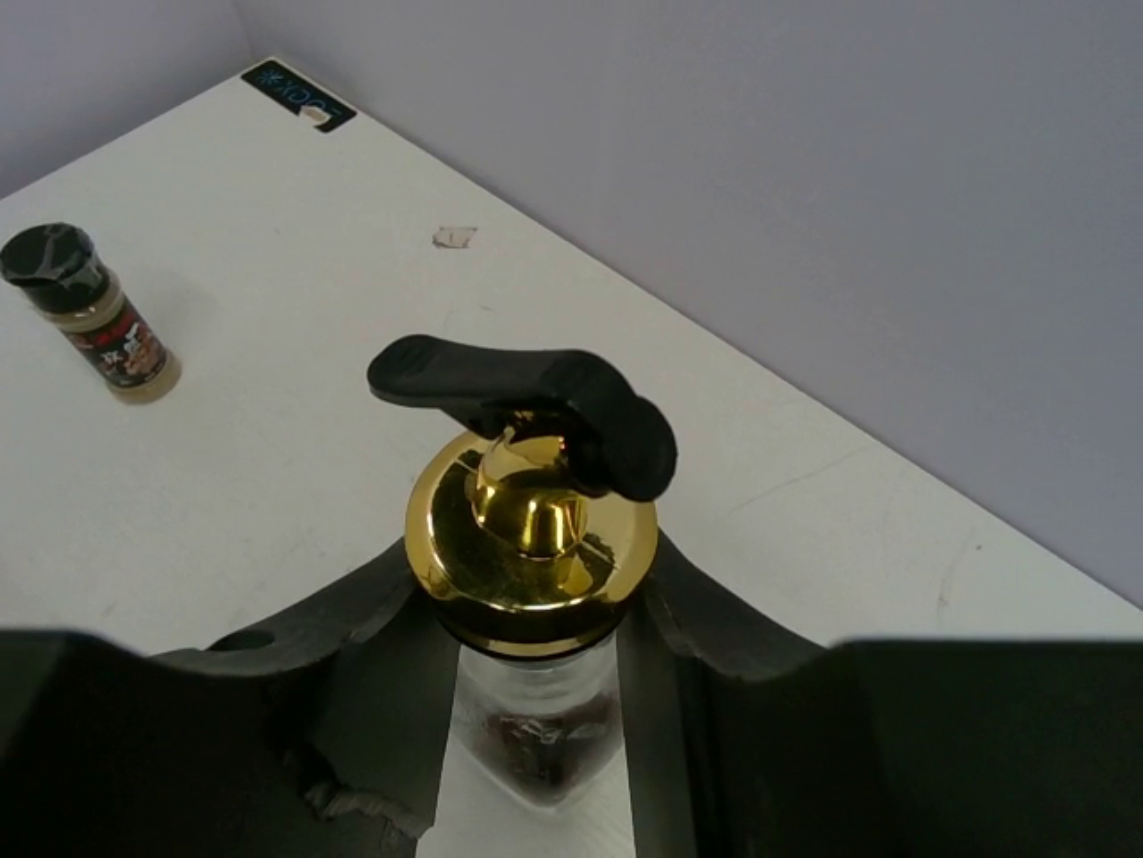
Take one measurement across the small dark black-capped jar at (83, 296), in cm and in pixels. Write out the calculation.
True size ≈ 11.0 cm
Edges: (22, 233), (171, 387)
Size in pixels = √((171 - 22)² + (387 - 233)²) = 214 px
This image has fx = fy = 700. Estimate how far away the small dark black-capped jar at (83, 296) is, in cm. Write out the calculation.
Depth = focal length · true size / size in pixels = 700 · 11.0 / 214 = 36.0 cm
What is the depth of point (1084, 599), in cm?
37.6
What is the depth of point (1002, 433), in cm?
36.5
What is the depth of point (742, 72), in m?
0.328
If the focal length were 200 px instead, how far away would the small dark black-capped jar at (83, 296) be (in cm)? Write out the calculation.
Depth = focal length · true size / size in pixels = 200 · 11.0 / 214 = 10.3 cm
